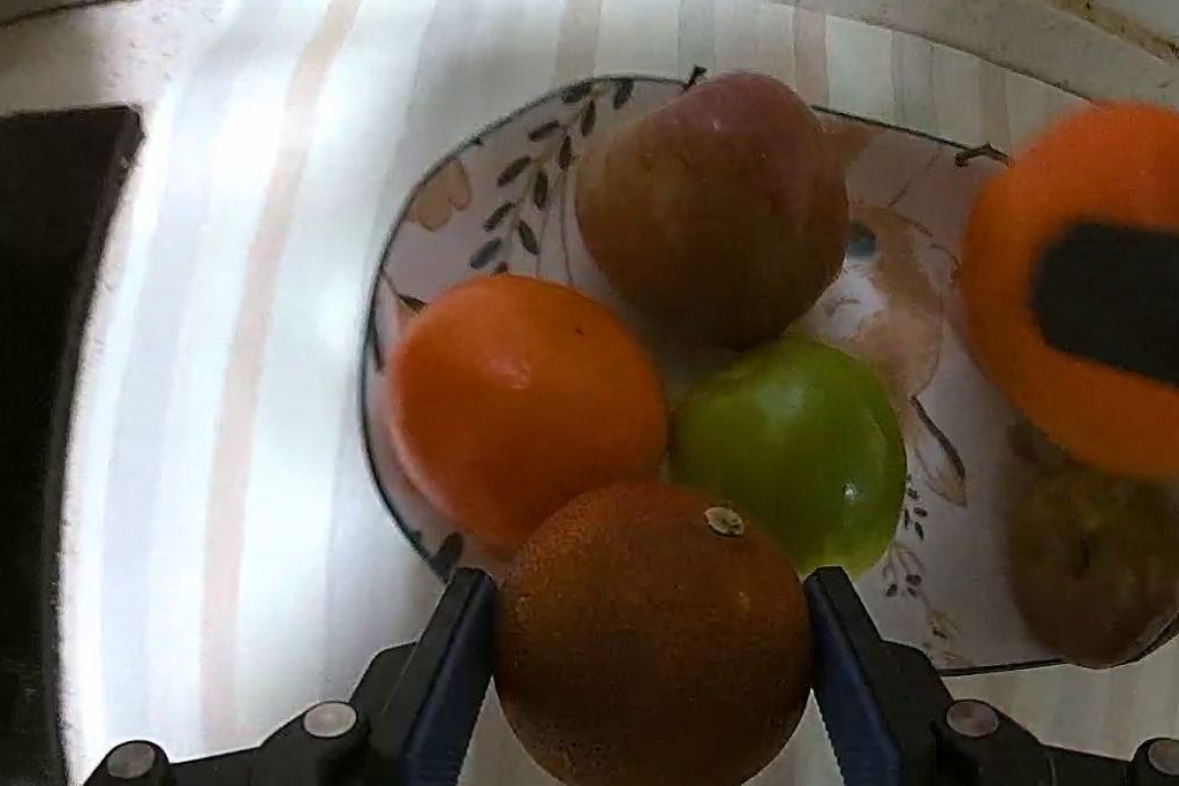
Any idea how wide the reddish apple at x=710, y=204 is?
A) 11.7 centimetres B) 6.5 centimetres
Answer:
B
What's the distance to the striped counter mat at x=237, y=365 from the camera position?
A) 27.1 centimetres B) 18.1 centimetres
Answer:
B
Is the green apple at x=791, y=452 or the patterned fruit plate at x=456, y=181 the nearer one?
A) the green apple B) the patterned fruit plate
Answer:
A
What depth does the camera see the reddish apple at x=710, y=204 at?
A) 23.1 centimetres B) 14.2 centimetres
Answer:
B
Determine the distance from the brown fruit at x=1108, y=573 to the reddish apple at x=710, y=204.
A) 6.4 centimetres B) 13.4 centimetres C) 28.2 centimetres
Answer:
B
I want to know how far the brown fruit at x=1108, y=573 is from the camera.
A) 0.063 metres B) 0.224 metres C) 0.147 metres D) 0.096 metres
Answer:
C
